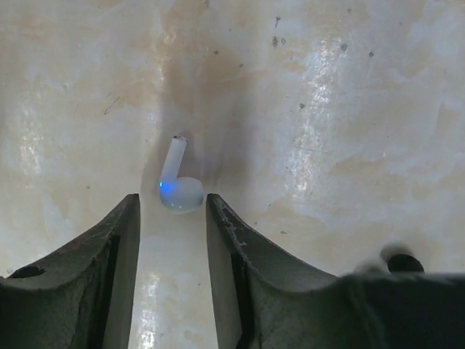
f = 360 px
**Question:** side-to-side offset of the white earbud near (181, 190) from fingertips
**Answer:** 0.3 cm to the right

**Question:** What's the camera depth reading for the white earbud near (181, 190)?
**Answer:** approx. 14.8 cm

